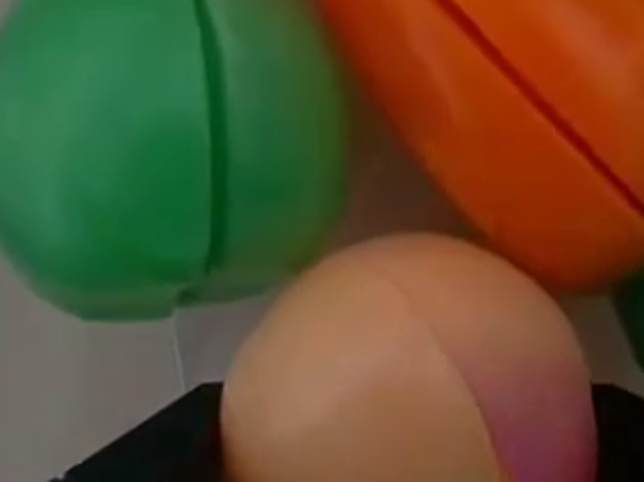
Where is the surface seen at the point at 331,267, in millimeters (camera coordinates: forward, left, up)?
(90, -1, -3)

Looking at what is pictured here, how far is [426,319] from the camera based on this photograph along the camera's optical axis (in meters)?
0.082

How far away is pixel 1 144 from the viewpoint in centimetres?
7.7

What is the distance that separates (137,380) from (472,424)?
73 mm

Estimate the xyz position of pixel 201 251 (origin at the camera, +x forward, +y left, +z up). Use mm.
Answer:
(82, 13, -1)

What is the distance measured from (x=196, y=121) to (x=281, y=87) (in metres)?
0.010

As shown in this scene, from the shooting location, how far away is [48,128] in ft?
0.249

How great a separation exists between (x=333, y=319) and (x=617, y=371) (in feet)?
0.189

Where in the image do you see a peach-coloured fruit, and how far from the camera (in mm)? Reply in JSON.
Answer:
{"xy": [394, 428], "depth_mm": 79}

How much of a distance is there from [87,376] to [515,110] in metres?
0.094

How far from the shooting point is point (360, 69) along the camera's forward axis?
0.272 feet

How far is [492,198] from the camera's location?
7.9 cm

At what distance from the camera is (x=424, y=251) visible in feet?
0.293

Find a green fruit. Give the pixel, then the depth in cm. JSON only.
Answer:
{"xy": [158, 135], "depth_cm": 7.7}

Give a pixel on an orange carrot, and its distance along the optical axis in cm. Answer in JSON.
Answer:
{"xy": [542, 89], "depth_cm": 7.2}

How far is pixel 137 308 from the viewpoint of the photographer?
8.7cm

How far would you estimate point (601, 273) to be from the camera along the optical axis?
0.081 metres
